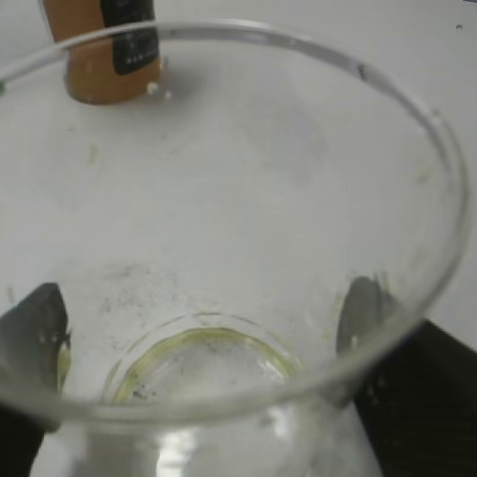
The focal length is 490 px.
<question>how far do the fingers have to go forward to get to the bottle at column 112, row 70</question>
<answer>About 13.1 cm along the axis.</answer>
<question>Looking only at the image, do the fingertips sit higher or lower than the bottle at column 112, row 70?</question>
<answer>The fingertips are lower in the image.</answer>
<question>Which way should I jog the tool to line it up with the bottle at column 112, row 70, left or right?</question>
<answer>Left, that's it.</answer>
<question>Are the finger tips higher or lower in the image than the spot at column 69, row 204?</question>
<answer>In the image, the finger tips appear lower than the spot at column 69, row 204.</answer>
